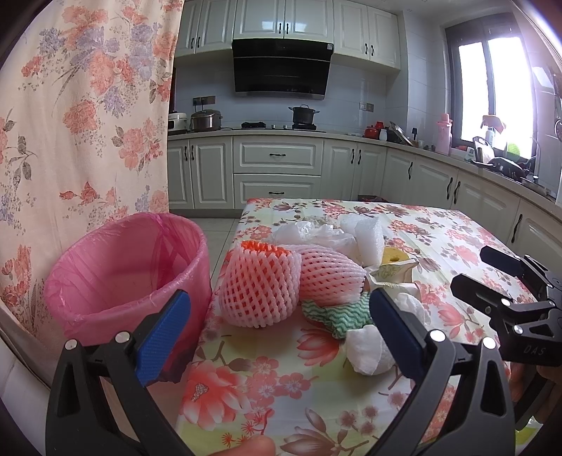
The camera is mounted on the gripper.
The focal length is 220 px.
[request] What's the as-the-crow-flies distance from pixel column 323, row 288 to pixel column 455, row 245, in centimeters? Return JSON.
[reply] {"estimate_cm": 42.7}
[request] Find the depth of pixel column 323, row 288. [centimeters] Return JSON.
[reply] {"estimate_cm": 21.8}
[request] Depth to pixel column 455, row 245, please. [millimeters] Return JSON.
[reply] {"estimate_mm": 400}
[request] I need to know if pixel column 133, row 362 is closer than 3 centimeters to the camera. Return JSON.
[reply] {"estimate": false}
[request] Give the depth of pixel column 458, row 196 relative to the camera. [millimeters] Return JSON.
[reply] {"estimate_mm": 844}
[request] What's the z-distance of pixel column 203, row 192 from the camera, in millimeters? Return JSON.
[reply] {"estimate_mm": 1793}
